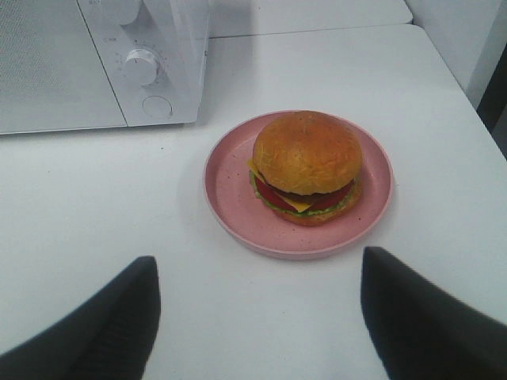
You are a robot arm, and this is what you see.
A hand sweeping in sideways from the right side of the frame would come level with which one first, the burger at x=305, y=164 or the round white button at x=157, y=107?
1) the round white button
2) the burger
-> 2
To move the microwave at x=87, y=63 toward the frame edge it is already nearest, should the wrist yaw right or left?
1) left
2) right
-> 2
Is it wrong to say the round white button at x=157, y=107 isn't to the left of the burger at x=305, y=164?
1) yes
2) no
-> 1
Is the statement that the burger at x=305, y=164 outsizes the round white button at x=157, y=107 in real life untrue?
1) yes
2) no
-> 2
